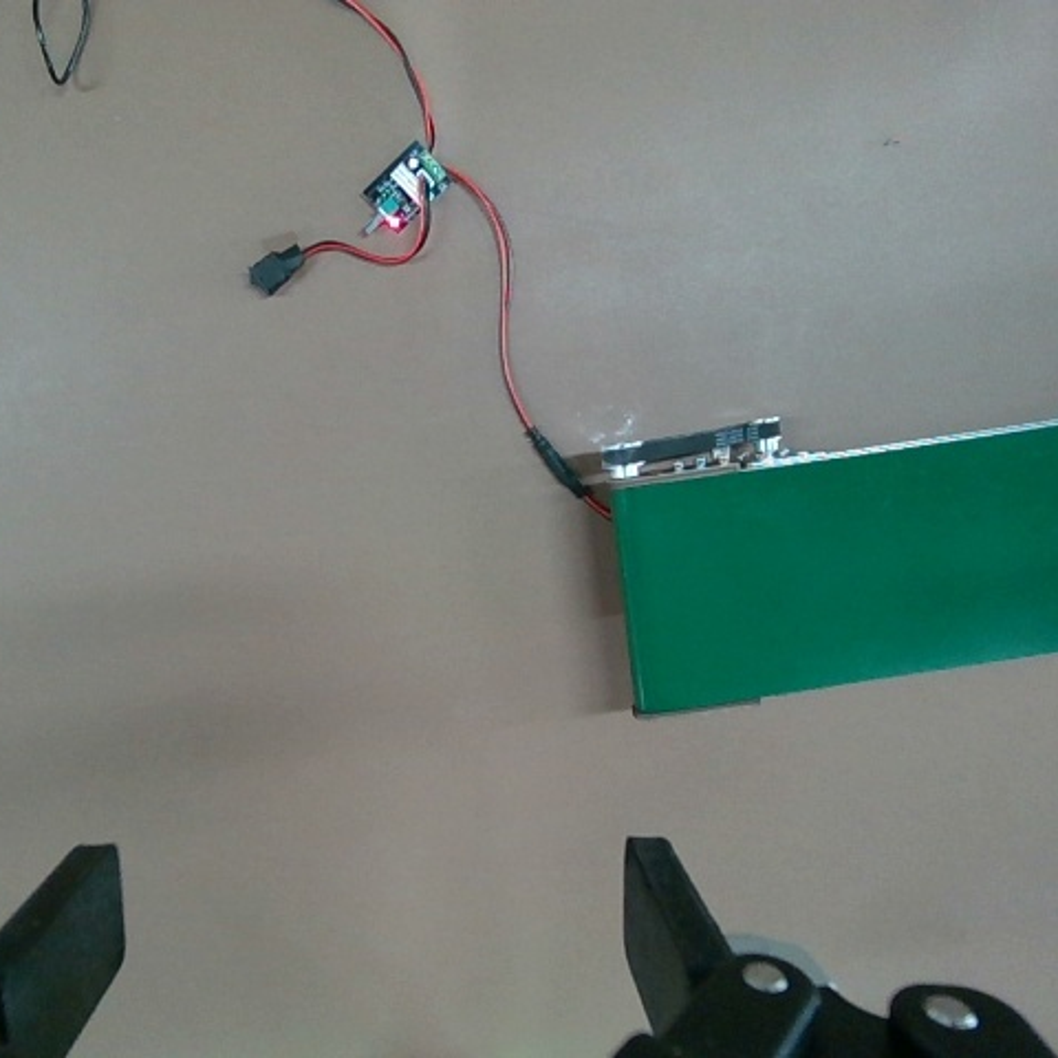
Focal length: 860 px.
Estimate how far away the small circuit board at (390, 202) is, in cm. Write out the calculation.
Actual span: about 6.1 cm
Edges: (366, 225), (435, 160)
Span in the image = sqrt((435 - 366)^2 + (225 - 160)^2) = 95 px
Depth = focal length * actual span / span in the image = 860 * 6.1 / 95 = 55.2 cm
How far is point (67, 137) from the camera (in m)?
0.564
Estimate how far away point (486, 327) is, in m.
0.584
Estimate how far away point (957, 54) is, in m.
0.555
